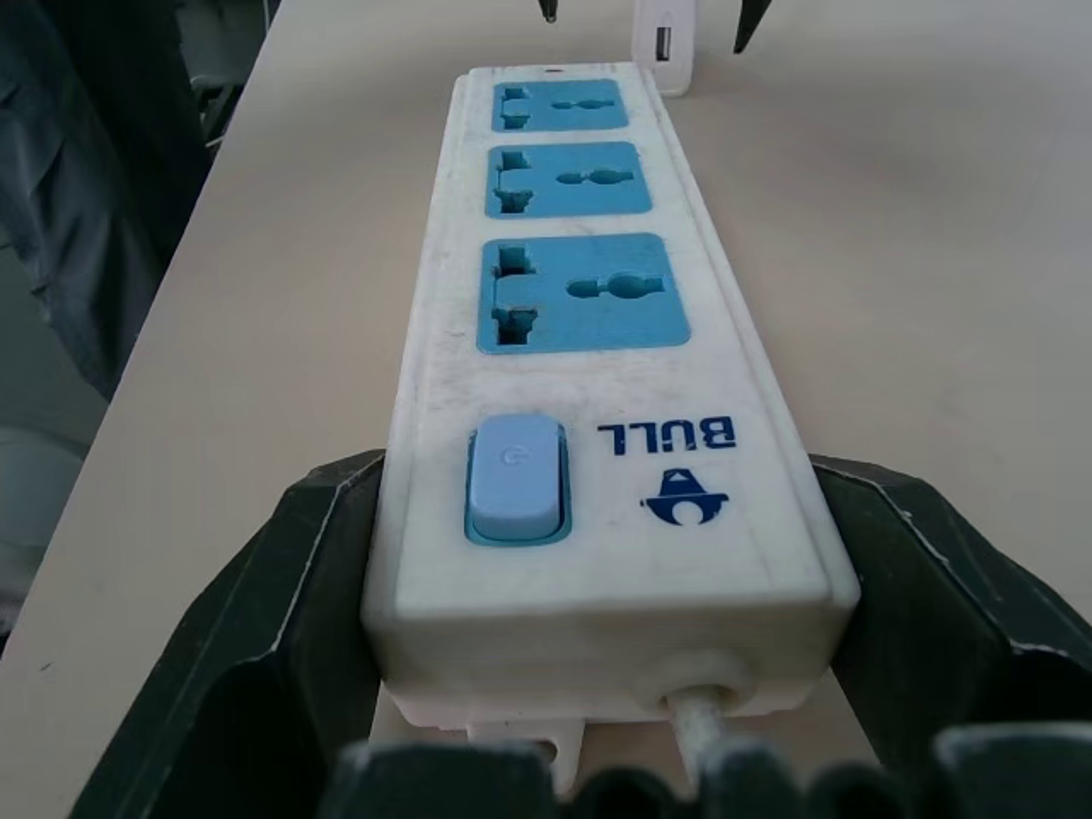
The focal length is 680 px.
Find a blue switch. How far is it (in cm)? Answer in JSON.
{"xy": [514, 476], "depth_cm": 7.8}
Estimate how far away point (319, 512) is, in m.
0.071
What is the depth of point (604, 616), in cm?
7.1
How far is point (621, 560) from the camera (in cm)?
7.3
